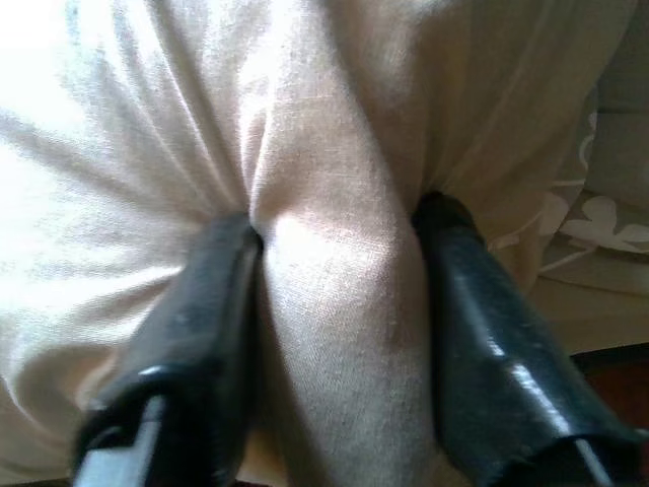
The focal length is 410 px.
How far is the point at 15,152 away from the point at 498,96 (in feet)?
0.37

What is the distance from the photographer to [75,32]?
0.09 m

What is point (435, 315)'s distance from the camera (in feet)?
0.22

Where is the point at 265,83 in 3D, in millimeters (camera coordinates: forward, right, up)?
(69, -10, 26)

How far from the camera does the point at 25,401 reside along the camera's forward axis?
10.5cm

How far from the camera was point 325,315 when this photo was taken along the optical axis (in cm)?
6.4

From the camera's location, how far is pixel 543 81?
0.09 metres

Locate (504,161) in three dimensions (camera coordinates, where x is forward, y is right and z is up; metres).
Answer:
(0.098, 0.044, 0.019)

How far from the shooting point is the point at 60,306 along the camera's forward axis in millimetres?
96

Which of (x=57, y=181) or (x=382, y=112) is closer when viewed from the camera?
(x=382, y=112)

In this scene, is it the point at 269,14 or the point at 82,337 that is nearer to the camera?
the point at 269,14

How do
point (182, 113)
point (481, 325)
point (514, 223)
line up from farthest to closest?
point (514, 223) → point (182, 113) → point (481, 325)

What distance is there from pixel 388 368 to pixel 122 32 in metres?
0.08

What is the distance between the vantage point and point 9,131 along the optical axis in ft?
0.31

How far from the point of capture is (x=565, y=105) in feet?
0.33

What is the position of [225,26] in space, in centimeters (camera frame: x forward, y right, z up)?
(7.1, -1.7, 3.7)

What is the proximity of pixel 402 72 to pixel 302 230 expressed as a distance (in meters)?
0.03

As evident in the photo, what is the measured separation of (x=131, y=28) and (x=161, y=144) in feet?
0.07

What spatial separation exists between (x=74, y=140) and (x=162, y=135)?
24mm

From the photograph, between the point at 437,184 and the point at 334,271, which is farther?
the point at 437,184

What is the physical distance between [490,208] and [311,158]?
0.06m

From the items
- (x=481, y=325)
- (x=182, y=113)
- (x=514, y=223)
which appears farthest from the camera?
(x=514, y=223)

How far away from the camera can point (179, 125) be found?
0.08 m
